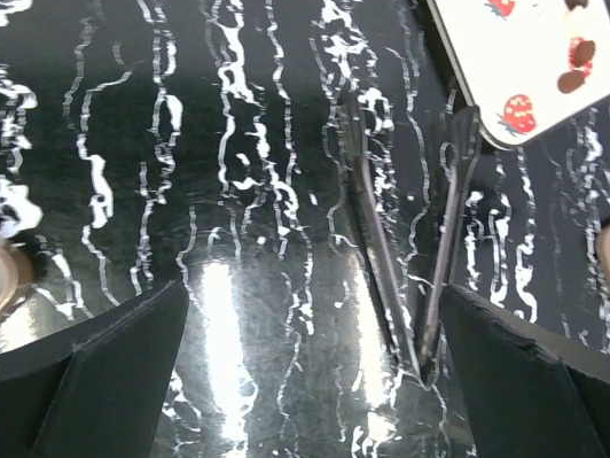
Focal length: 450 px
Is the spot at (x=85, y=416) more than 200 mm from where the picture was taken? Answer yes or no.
no

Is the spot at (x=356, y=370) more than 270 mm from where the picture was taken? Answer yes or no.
yes

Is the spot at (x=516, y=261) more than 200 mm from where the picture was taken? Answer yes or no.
yes

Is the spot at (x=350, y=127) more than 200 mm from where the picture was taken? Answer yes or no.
yes

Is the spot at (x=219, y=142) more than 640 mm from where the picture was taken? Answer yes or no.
no

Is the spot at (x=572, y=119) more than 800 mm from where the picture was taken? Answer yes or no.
no

